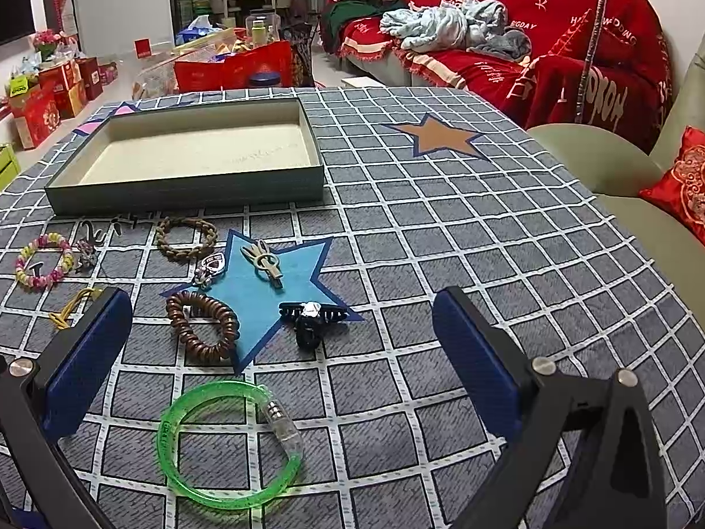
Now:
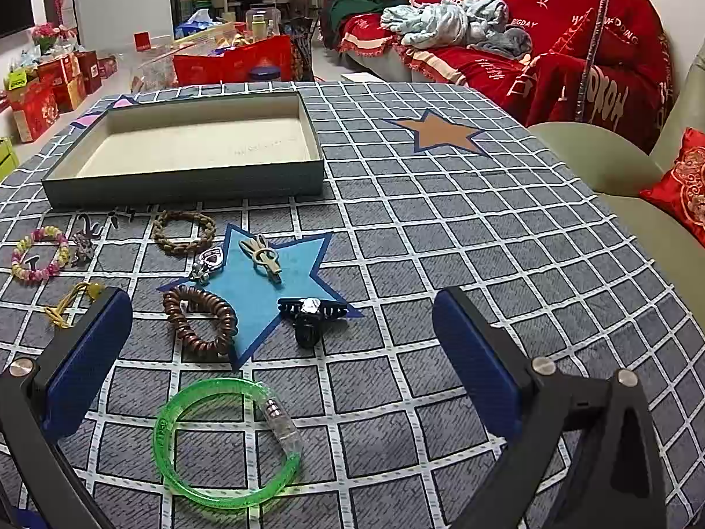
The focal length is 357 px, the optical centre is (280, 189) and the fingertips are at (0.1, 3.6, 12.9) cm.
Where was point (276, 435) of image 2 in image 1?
[278, 437]
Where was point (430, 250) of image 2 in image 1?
[429, 253]
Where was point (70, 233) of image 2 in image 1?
[73, 240]
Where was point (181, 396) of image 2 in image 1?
[184, 399]
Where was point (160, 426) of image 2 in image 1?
[163, 429]
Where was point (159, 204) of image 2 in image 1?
[161, 211]
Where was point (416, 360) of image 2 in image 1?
[416, 362]
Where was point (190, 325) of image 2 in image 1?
[192, 329]
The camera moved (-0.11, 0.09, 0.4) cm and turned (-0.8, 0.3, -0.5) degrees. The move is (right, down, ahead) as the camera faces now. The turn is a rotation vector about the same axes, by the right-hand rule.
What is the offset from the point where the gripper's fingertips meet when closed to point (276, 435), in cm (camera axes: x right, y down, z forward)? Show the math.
Same point in image 1: (278, 437)
Lens distortion: too large to triangulate
Depth by eye ≈ 14.4 cm
Right of the camera ≈ -0.2 cm
Down from the camera ≈ 12.0 cm
From the fingertips = (right, down, depth) − fingertips = (-0.2, 12.0, 14.4) − (0.1, 3.6, 12.9) = (-0.3, 8.4, 1.5) cm
If I closed now, would that point be between the fingertips? no
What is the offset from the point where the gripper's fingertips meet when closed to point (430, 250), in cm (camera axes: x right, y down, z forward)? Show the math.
Same point in image 1: (429, 253)
Lens distortion: small
Corrected for the turn = (429, 253) rotated by (0.8, -0.3, 0.5) degrees = (426, 249)
Shift in x = 426 − 430 = -4 px, too small to triangulate
Depth by eye ≈ 26.5 cm
Right of the camera ≈ 11.9 cm
Down from the camera ≈ 4.8 cm
From the fingertips = (right, down, depth) − fingertips = (11.9, 4.8, 26.5) − (0.1, 3.6, 12.9) = (11.8, 1.2, 13.6) cm
If I closed now, would that point be between the fingertips? no
